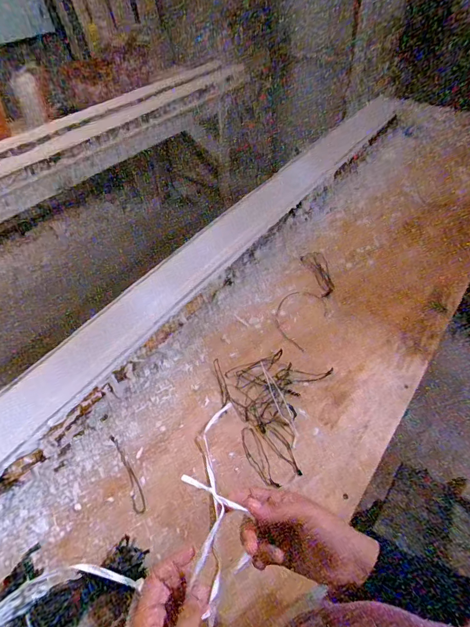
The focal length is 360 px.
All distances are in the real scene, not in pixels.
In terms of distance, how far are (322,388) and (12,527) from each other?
0.533 m

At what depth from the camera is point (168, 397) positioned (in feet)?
2.150

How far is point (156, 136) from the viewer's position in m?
1.594

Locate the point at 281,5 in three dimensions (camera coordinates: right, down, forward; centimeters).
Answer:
(18.1, -121.3, 141.2)

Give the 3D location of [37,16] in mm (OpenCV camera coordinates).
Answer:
(-942, -1415, 1711)

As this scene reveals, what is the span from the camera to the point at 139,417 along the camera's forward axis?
633 mm

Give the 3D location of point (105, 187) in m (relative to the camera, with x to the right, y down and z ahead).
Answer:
(-0.785, -0.760, 2.166)

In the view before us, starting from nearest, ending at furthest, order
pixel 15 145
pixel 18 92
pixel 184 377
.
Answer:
pixel 184 377 < pixel 15 145 < pixel 18 92

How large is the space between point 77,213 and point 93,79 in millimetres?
755

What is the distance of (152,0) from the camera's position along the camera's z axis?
1.669 m

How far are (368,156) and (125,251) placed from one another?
1.653 m

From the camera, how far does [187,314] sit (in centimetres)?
77.7

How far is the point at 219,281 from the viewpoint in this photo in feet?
2.629

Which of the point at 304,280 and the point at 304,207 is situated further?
the point at 304,207

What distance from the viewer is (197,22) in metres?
1.602

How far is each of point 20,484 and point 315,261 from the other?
73.7cm

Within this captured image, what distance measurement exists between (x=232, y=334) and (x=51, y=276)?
1816 mm

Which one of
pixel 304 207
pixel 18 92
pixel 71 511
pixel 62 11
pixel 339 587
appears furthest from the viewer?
pixel 62 11

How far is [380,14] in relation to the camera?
1.039m

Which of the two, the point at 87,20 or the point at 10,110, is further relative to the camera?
the point at 87,20

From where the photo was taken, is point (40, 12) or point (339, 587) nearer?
point (339, 587)

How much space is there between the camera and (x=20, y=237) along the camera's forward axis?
2036 mm

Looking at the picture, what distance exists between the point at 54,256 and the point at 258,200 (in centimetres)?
166.0
